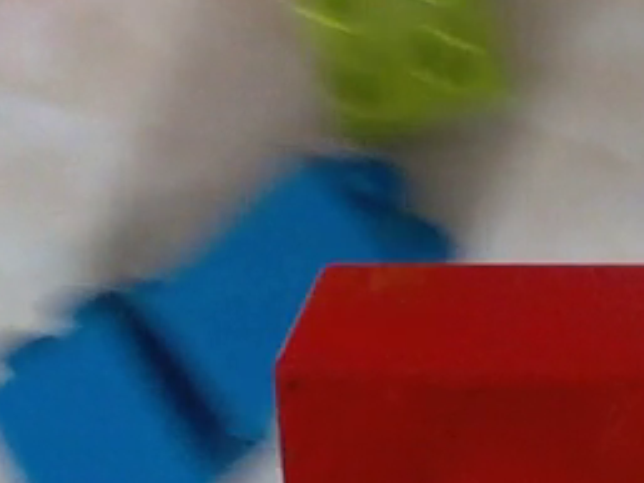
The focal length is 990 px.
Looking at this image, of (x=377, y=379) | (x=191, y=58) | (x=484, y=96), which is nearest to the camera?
(x=377, y=379)

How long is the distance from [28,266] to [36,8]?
2.10 inches

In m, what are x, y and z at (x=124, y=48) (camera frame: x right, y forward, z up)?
(-0.039, 0.207, 0.039)

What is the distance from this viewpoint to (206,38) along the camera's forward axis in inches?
7.94

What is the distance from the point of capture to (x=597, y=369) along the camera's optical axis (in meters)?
0.06

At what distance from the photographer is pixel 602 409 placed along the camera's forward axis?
6.2cm

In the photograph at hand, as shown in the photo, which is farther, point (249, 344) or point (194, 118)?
point (194, 118)

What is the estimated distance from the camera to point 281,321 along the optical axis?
0.17 m

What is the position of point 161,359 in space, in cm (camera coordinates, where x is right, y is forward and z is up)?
(-2.7, 18.1, -2.0)

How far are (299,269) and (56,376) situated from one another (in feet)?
0.16

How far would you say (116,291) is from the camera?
19.2 centimetres

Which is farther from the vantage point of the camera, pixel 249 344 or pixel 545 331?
pixel 249 344

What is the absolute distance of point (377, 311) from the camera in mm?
72

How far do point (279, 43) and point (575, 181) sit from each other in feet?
0.21

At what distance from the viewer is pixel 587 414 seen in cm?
6.2

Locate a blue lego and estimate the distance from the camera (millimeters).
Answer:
[199, 351], 172 millimeters

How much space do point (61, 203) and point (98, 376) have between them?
49mm

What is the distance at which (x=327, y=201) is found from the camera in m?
0.16
